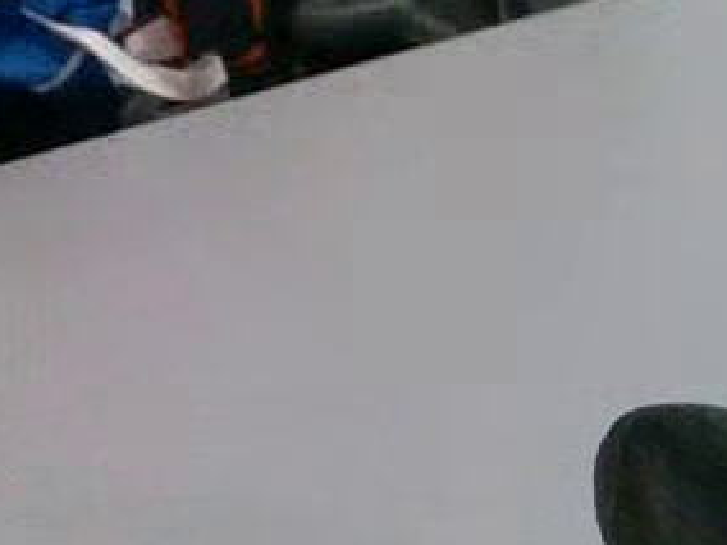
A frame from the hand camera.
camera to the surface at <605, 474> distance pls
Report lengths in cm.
10.7 centimeters
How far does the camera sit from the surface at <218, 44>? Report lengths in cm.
80.3 centimeters
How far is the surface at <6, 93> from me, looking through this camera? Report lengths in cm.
73.9 centimeters
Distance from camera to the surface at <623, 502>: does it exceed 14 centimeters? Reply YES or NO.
NO
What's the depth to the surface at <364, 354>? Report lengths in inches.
15.5 inches
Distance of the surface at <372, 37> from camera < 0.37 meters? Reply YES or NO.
NO
